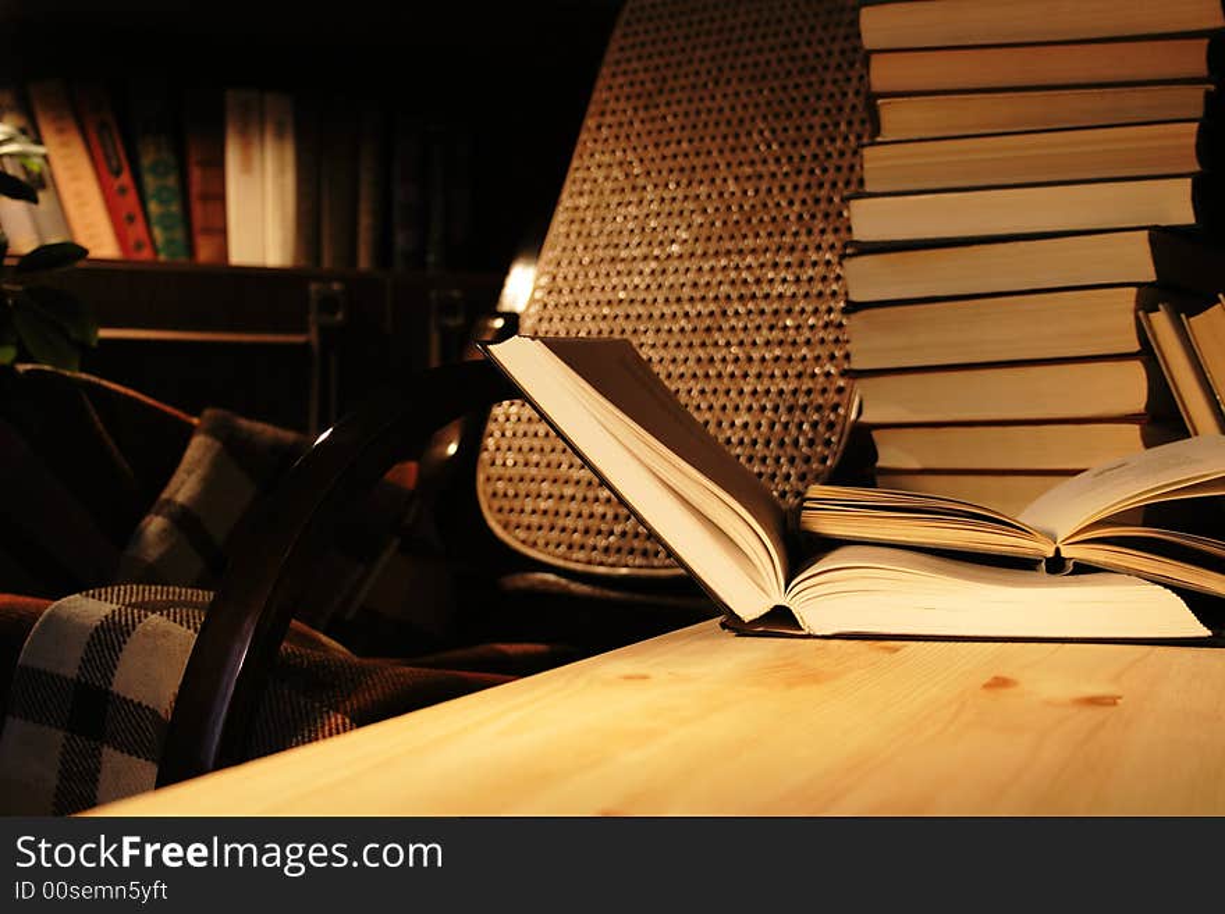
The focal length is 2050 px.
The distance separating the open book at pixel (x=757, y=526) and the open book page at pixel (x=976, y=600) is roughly 7.4 centimeters.
